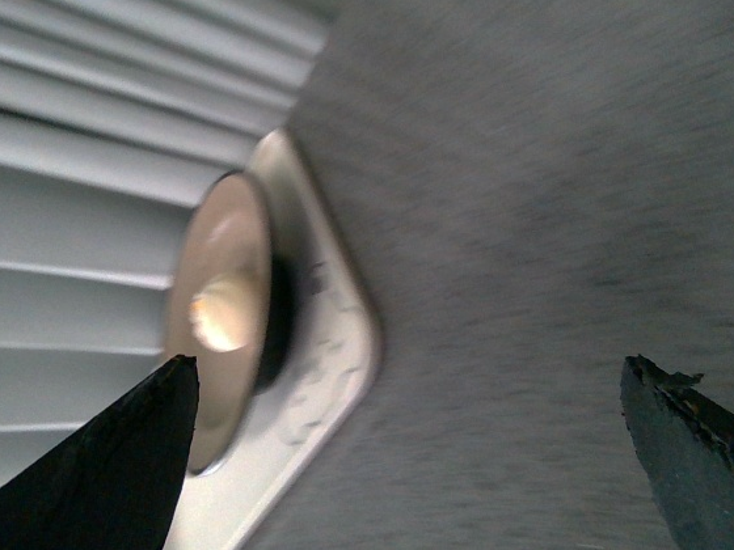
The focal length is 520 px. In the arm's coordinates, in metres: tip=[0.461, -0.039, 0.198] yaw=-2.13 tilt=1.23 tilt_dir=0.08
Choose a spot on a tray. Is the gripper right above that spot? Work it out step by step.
Tray: pixel (328, 380)
Spot straight below the gripper: (698, 398)
Gap right in the picture: about -0.203 m
Gap up in the picture: about 0.021 m
Picture right, in the arm's axes = (cos(yaw), sin(yaw)) = (cos(-2.13), sin(-2.13)) = (-0.531, -0.848)
Picture up, in the arm's axes = (-sin(yaw), cos(yaw)) = (0.848, -0.531)
Move = gap right * picture right + gap up * picture up = -0.203 * (-0.531, -0.848) + 0.021 * (0.848, -0.531) = (0.126, 0.161) m
Target = tip + move = (0.461, -0.039) + (0.126, 0.161) = (0.587, 0.122) m
Distance to move = sqrt(0.126^2 + 0.161^2) = 0.204 m
Lined up (within 0.02 m)? 0.204 >= 0.02, so no
